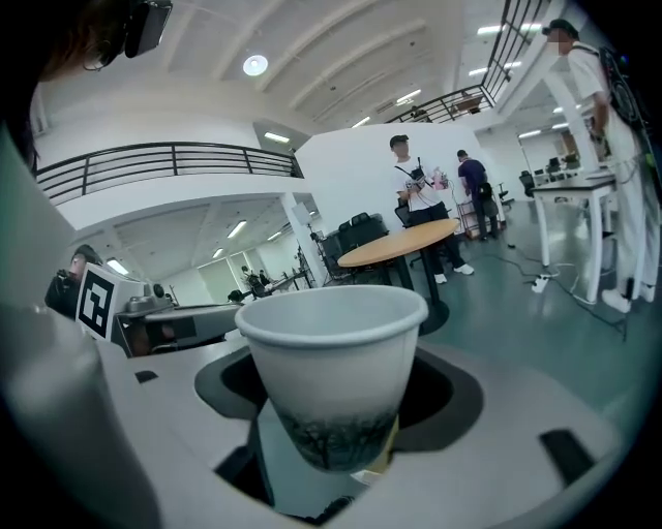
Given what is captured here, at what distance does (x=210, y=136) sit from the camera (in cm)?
231.2

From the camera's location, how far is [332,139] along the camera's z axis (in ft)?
10.39

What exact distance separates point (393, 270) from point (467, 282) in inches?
54.10

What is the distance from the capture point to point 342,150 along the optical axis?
3.14 m

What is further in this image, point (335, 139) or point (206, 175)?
point (335, 139)

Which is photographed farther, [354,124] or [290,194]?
[354,124]

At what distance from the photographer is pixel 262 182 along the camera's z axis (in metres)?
2.88

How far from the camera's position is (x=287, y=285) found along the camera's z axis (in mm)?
2940

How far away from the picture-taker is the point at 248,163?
2.85 m

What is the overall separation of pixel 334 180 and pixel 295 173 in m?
1.35

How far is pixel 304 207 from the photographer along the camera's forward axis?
2.77 m

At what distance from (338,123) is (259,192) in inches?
242.61

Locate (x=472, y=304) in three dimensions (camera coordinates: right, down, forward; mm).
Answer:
(1206, 351, 1049)

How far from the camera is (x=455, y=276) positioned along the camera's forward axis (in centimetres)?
156.1

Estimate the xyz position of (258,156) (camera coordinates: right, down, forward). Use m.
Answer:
(-1.696, -2.489, 3.034)

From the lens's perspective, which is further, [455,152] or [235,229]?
[235,229]

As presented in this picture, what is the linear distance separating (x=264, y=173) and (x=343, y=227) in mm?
2457
